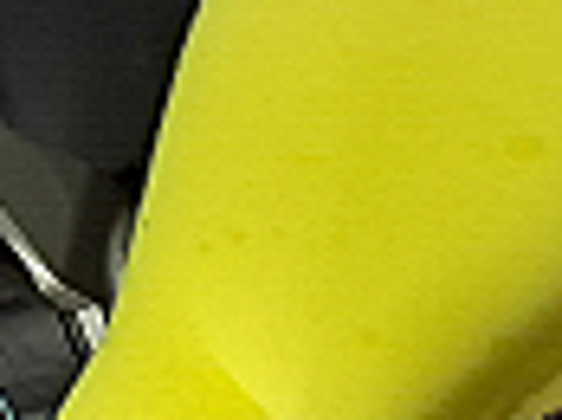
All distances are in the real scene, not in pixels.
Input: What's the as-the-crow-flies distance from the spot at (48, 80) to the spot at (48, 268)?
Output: ~21.2 centimeters
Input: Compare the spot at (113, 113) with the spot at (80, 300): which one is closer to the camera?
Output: the spot at (80, 300)
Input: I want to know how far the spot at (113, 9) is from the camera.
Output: ~37.8 centimeters
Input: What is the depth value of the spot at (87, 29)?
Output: ~39.2 centimeters
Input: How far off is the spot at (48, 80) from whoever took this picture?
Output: ~41.8 centimeters
